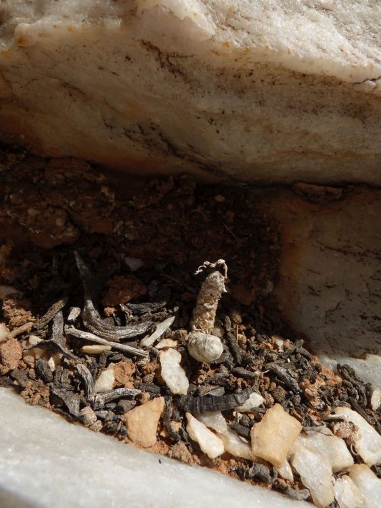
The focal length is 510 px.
- how long the dark organic debris located at [212, 402] is?
- approx. 0.6 in
- Measured side to side, is the tan pebble located at [275, 435] larger than 1 in?
- no
- How far does the camera sit from the tan pebble located at [275, 435]?
- approx. 4.1 in
